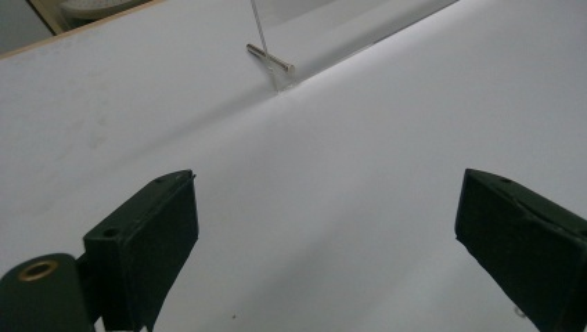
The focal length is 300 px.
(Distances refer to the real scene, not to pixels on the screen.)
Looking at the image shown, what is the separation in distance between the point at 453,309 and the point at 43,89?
0.348 metres

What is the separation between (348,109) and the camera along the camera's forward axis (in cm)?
21.7

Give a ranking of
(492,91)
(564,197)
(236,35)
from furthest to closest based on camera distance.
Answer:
(236,35)
(492,91)
(564,197)

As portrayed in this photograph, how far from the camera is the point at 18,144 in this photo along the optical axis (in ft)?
0.738

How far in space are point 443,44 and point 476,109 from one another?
0.080 metres

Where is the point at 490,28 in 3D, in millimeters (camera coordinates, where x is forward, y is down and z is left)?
(263, -122, -174)

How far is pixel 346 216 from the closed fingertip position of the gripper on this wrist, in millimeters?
61

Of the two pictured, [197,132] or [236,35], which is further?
[236,35]

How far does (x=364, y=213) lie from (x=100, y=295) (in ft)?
0.434

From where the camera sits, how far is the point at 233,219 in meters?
0.172

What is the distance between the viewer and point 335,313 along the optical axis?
0.456 feet

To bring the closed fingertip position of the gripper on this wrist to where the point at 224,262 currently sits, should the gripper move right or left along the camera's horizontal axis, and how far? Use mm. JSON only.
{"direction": "left", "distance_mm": 46}

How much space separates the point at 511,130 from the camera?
194 millimetres

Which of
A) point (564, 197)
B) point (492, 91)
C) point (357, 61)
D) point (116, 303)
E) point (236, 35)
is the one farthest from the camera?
point (236, 35)

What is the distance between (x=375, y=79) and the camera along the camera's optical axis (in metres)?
0.234

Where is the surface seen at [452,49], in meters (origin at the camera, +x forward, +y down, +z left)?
(0.250, -0.098, -0.132)

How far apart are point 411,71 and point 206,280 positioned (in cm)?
20.9

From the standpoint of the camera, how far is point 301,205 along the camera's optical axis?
0.571 feet

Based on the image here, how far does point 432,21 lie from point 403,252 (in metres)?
0.228

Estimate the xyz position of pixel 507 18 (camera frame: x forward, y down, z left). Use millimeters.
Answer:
(270, -134, -193)

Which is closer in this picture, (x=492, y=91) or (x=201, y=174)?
(x=201, y=174)

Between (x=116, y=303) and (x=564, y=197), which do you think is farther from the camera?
(x=564, y=197)

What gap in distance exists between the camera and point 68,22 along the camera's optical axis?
1556 millimetres

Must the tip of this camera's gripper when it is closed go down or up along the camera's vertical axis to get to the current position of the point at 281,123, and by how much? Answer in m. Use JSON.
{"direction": "up", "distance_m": 0.038}

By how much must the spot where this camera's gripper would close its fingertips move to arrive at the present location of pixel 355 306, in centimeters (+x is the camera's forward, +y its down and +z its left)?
(2.7, 5.8, -1.9)

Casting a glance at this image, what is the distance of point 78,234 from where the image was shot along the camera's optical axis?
0.175 metres
